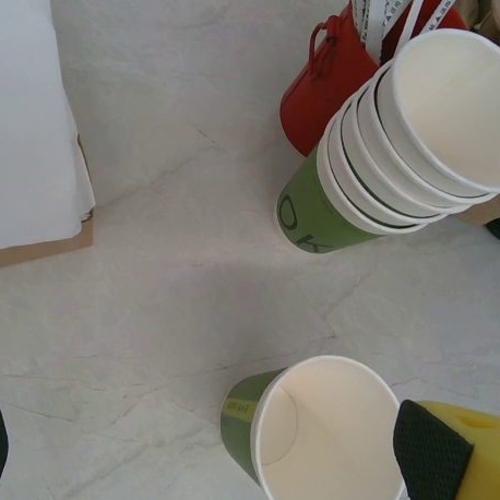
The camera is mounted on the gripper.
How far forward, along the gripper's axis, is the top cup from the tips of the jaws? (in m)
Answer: 0.178
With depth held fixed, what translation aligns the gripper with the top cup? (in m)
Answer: 0.145 to the right / 0.043 up
